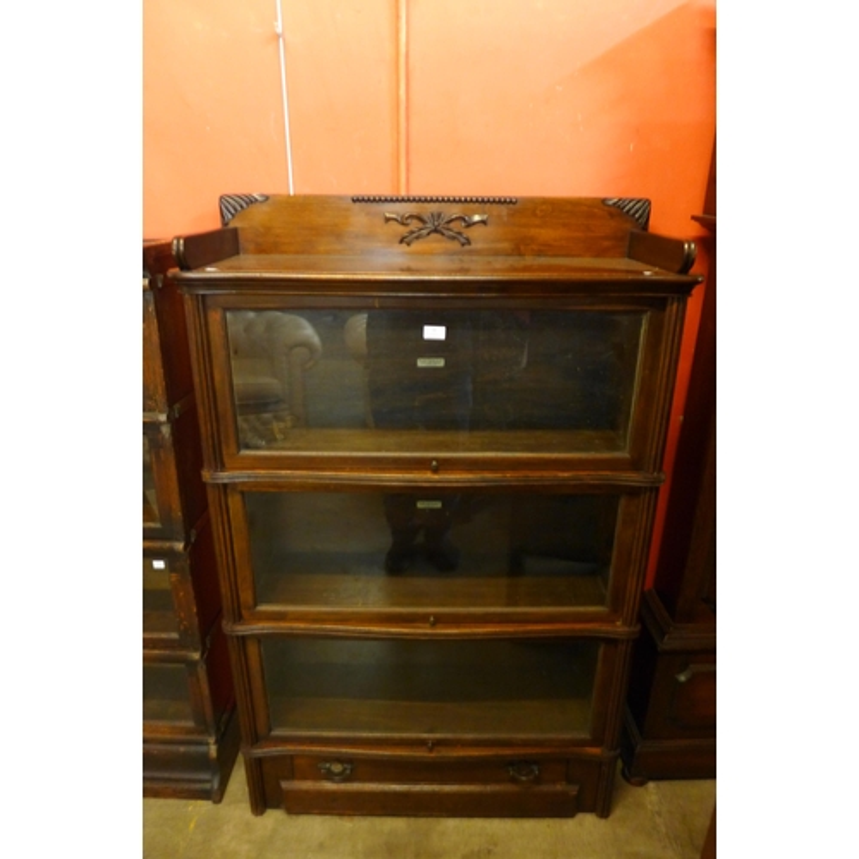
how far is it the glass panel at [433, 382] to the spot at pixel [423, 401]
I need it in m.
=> Measured point to point, the glass panel at [433, 382] and the spot at pixel [423, 401] are 0.04 m apart.
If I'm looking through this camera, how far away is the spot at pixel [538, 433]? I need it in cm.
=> The depth of the spot at pixel [538, 433] is 126 cm.
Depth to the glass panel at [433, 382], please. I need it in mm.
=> The camera is separated from the glass panel at [433, 382] by 1251 mm.
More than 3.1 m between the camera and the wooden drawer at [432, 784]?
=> No
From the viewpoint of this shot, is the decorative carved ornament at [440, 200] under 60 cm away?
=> No
